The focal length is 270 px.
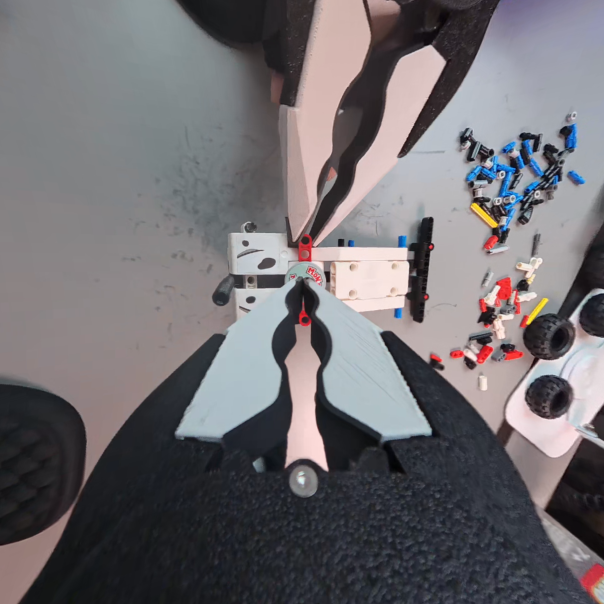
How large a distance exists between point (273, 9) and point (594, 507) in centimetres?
196.3

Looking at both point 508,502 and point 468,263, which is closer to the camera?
point 508,502

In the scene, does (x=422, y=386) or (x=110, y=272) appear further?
(x=110, y=272)

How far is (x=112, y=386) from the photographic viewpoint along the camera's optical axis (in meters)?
0.220

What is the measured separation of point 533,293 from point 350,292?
278 millimetres

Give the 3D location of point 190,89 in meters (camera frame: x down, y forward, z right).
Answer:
(-0.151, 0.197, -0.079)

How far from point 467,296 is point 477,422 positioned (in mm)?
270

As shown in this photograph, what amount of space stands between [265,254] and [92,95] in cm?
16.2

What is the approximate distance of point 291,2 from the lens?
3.73 inches

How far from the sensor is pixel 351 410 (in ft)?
0.224

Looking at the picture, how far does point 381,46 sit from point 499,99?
0.211m

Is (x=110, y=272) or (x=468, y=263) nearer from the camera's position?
(x=110, y=272)

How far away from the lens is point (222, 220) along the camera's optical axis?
218 millimetres

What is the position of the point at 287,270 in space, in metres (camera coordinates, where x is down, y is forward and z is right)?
(-0.019, 0.164, -0.009)

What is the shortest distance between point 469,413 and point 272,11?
24.1cm

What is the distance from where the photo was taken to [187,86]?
0.196 meters

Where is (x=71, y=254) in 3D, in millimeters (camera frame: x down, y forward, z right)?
(-34, 197, -166)

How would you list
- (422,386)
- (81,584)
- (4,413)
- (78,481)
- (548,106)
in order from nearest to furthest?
(81,584)
(422,386)
(4,413)
(78,481)
(548,106)

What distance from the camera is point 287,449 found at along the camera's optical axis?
0.889 feet

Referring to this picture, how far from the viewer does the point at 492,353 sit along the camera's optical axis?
0.317 m

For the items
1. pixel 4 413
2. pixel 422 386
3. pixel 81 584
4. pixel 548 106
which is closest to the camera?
pixel 81 584

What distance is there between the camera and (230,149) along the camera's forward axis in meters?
0.210

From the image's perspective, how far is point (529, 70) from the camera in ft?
0.857
